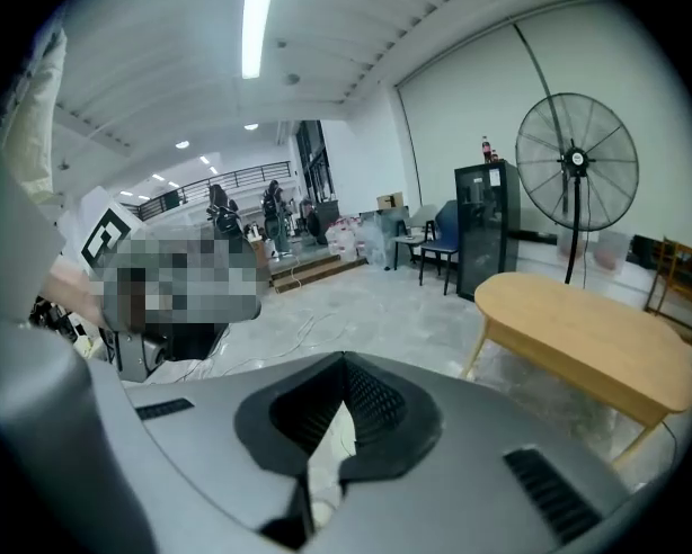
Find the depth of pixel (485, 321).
0.55 m from the camera.

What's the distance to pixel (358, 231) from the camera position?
Approximately 2.61 m.

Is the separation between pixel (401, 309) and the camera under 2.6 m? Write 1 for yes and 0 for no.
1

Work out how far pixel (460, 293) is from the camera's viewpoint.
The camera is 1.31 m from pixel (460, 293).

